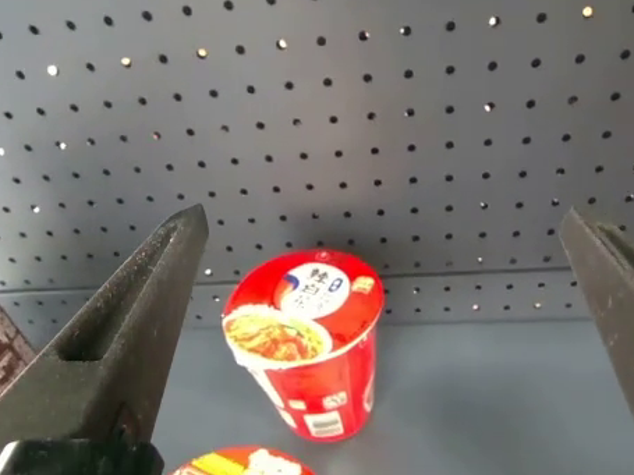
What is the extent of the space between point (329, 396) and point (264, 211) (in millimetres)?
144

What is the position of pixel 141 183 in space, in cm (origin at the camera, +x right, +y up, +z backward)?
(-12.8, 4.0, -34.2)

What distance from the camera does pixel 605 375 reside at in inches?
12.74

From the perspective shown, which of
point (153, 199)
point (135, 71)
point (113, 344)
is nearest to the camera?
point (113, 344)

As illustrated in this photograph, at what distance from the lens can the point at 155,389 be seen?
9.4 centimetres

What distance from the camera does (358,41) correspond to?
0.268m

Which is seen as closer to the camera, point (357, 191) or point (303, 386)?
point (303, 386)

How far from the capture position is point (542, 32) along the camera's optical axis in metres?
0.252

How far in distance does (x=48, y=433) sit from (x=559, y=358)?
364mm

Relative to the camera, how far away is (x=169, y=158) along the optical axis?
32.8 cm

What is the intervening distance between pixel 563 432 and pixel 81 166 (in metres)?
0.387

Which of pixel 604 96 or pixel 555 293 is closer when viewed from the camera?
pixel 604 96

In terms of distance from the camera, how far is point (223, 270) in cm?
38.8

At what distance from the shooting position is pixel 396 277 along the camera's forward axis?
0.370 metres

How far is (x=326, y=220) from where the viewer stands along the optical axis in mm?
346

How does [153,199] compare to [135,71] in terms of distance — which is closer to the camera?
[135,71]

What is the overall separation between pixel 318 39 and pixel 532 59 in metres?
0.127

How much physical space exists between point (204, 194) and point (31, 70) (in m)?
0.131

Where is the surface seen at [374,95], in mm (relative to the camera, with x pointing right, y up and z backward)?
(36, 89, -286)

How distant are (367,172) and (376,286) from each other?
3.32 inches

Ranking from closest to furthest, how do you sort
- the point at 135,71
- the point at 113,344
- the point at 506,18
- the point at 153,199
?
the point at 113,344
the point at 506,18
the point at 135,71
the point at 153,199

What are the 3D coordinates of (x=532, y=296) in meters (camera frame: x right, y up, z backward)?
(0.177, -0.048, -0.360)

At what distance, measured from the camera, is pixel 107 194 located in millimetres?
352
